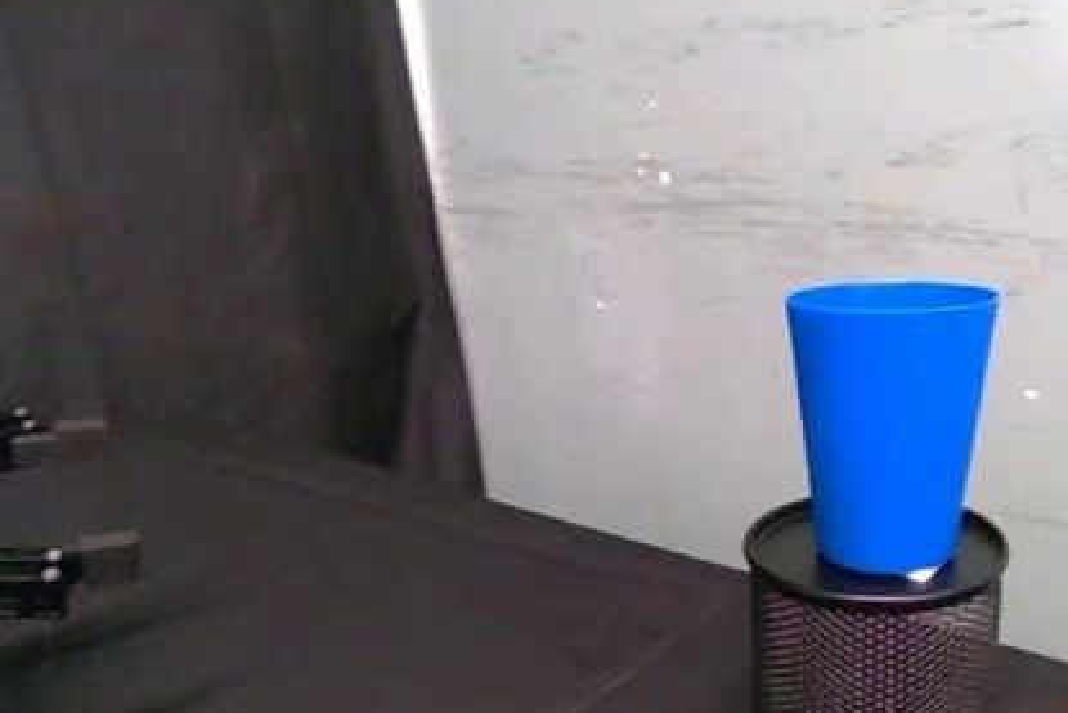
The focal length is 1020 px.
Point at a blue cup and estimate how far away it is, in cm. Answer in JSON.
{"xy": [889, 356], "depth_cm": 28.2}
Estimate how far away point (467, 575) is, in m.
0.554
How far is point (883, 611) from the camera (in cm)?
29.2
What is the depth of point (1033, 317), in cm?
68.2
